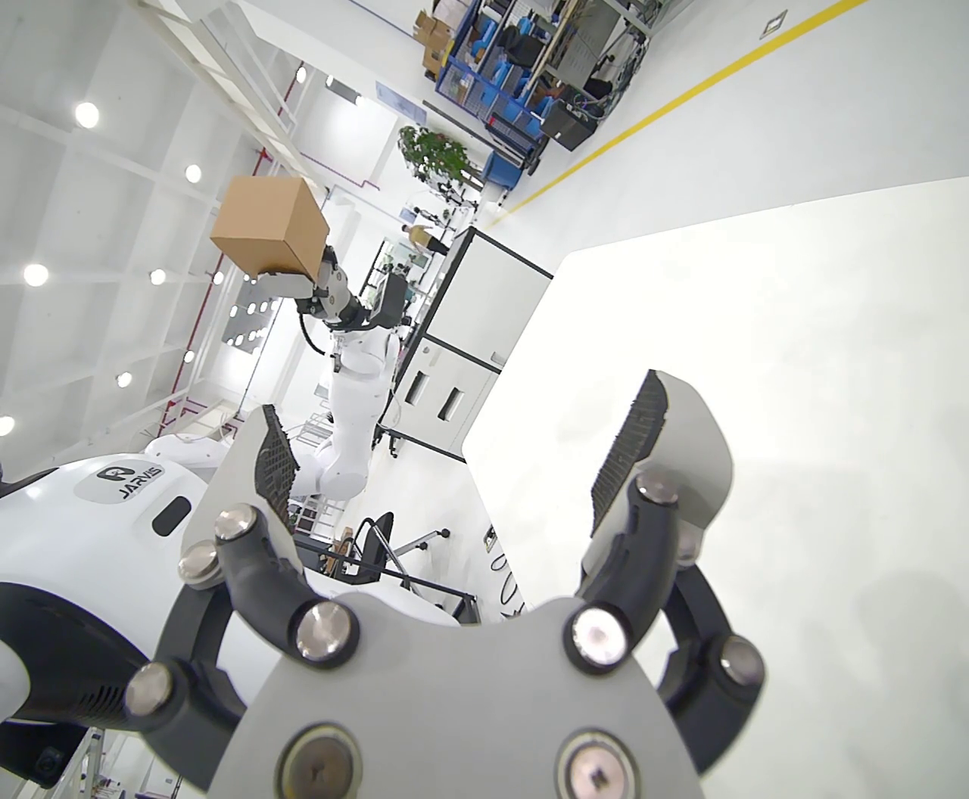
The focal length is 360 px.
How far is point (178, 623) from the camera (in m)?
0.06
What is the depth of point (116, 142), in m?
3.15
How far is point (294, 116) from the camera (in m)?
5.47
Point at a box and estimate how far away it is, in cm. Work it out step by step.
Location: (270, 225)
Edge pixels: (215, 222), (328, 231)
Size in pixels = √((328 − 215)² + (231 − 222)²) = 113 px
Actual size ≈ 11.8 cm
Distance from the camera = focal length × actual size ÷ size in pixels = 360 × 11.8 ÷ 113 = 37.6 cm
